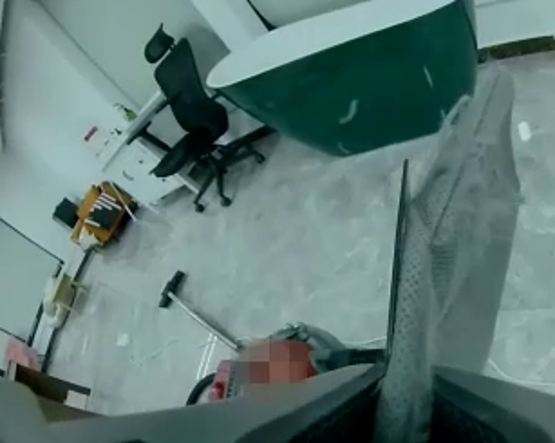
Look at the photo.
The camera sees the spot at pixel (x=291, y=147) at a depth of 73.7 inches.
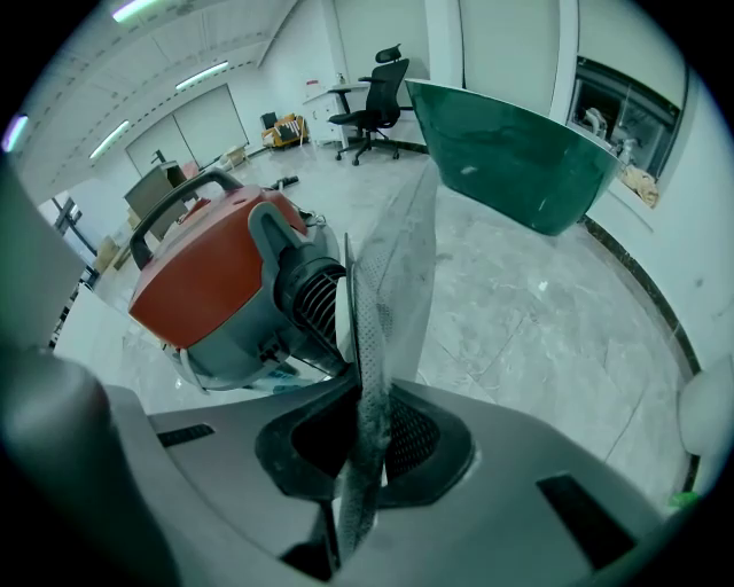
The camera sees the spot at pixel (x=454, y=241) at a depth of 26.3 inches.
